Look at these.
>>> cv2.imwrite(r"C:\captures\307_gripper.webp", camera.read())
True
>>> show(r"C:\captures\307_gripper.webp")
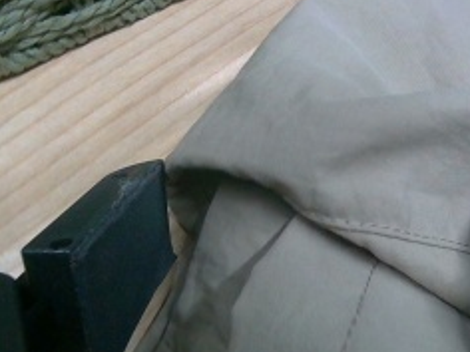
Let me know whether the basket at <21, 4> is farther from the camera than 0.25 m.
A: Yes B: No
B: No

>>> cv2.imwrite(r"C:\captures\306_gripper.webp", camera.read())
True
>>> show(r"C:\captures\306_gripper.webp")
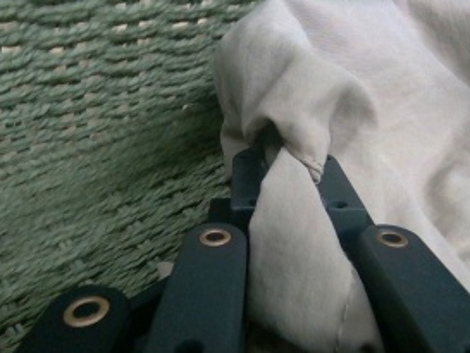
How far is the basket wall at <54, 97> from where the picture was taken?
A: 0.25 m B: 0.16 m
B: 0.16 m

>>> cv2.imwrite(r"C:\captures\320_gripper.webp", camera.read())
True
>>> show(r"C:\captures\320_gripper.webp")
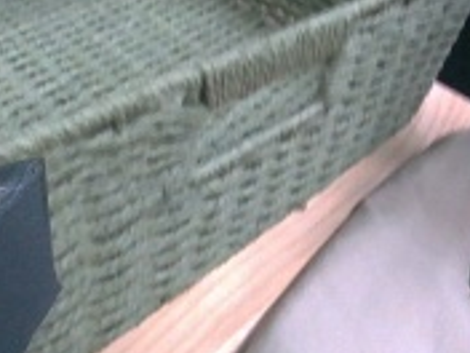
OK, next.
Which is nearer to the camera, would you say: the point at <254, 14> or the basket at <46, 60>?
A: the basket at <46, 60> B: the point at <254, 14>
A: the basket at <46, 60>

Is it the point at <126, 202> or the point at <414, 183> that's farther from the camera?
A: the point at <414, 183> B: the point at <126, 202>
A: the point at <414, 183>

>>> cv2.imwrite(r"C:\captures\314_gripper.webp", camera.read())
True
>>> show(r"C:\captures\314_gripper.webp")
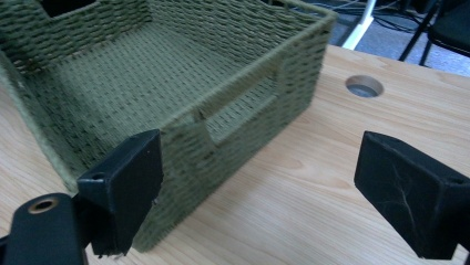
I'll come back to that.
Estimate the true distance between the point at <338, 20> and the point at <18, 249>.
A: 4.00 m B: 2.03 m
B: 2.03 m

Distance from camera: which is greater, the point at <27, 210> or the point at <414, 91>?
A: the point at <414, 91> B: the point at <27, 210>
A: the point at <414, 91>

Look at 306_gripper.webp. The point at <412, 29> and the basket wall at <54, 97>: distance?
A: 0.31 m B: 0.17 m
B: 0.17 m

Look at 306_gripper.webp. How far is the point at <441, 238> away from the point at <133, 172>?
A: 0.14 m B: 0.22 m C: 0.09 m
A: 0.14 m

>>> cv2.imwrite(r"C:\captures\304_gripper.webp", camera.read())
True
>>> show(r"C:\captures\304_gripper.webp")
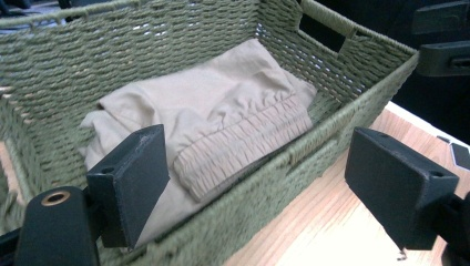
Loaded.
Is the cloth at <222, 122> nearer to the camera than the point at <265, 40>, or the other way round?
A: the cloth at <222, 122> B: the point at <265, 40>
A: the cloth at <222, 122>

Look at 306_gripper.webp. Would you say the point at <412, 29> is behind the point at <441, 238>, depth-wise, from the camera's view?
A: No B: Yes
B: Yes

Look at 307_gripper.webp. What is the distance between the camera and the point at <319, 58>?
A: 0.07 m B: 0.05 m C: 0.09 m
C: 0.09 m

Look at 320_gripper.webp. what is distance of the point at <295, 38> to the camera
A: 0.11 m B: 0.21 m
B: 0.21 m

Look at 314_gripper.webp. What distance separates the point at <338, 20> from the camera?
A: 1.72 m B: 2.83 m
A: 1.72 m

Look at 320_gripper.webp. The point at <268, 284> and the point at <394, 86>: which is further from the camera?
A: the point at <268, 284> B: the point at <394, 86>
B: the point at <394, 86>

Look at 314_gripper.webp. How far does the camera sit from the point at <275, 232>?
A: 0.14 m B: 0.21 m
B: 0.21 m

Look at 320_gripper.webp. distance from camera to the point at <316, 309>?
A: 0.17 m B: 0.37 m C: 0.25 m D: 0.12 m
C: 0.25 m

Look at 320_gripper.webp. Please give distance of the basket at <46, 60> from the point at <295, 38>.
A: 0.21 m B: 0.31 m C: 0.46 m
A: 0.21 m

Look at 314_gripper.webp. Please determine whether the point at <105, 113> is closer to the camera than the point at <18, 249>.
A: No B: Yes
A: No

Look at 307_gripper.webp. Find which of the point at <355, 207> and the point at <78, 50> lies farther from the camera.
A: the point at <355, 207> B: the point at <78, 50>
B: the point at <78, 50>

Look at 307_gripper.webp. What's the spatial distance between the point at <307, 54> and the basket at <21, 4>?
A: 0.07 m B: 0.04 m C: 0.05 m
A: 0.07 m

